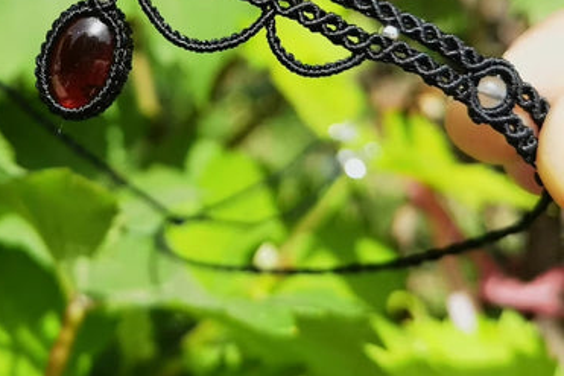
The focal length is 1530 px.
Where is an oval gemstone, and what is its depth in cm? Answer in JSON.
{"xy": [81, 61], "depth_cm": 26.9}
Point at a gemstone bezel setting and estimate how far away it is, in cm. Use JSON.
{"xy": [113, 70], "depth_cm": 26.7}
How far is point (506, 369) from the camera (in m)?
0.379
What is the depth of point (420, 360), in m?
0.376
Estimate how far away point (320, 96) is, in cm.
39.4
